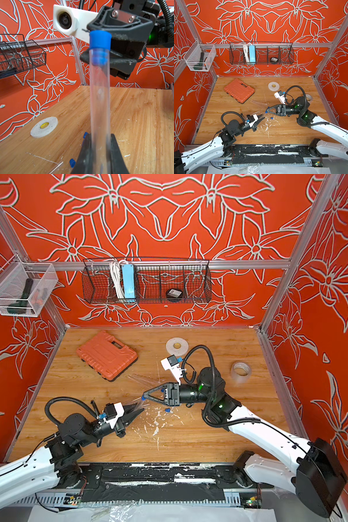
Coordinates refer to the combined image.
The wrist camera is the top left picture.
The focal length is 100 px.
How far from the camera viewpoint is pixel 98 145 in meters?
0.066

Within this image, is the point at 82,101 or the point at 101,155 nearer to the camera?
the point at 101,155

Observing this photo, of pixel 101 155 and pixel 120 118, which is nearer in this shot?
pixel 101 155

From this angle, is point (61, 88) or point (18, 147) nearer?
point (18, 147)

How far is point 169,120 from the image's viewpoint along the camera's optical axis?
34.2cm

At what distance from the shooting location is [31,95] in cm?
66.8

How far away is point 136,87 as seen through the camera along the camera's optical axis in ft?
2.369

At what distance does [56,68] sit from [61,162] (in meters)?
0.596

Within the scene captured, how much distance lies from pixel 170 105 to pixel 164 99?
54 millimetres

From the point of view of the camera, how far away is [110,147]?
67mm

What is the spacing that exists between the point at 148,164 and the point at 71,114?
41.3cm

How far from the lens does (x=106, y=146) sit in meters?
0.066

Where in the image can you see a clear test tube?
[99, 97]

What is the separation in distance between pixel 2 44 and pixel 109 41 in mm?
614

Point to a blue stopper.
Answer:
(100,40)

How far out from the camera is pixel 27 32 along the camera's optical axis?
0.632 meters

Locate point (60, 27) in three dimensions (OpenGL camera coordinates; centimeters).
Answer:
(-3.8, 8.4, -15.2)

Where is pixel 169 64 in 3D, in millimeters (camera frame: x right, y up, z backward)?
(524, 133, -543)

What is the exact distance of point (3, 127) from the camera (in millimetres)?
579
